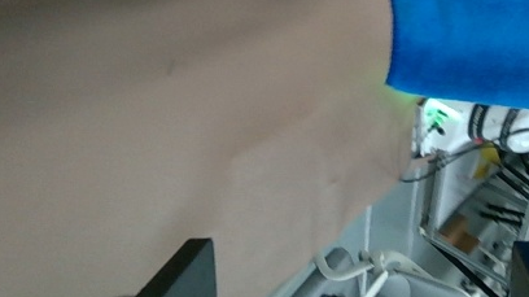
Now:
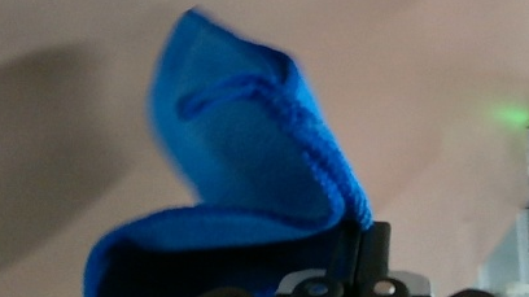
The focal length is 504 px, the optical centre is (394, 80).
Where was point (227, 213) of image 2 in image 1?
moved
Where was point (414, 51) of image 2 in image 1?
[300, 3]
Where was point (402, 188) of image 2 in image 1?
[266, 138]
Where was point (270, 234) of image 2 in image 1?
moved
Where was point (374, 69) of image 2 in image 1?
[250, 12]
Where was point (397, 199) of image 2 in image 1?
[258, 147]
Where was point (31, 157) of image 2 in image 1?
out of view
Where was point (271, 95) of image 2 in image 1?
moved
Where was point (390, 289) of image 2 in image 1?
on the gripper
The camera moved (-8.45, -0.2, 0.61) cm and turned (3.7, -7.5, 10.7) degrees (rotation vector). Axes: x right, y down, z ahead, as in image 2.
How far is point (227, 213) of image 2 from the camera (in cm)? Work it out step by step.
Same point in image 1: it moved, so can't triangulate
Depth by eye: about 16.8 cm
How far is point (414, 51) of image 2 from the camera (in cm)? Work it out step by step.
Same point in image 1: (300, 3)
Lens distortion: small
Without the rotation = (300, 3) rotated by (-3.7, 7.5, -10.7) degrees = (358, 49)
Disparity in x = 358 - 414 = -56 px
Pixels from centre = 358 - 394 = -36 px
Depth = (focal length * move right - pixels from centre * move ahead) / disparity = (504 * (-8.45) - (-36) * 0.61) / (-56) = (-4258.8 - (-21.96)) / (-56) = -4236.84 / (-56) = 75.7 cm
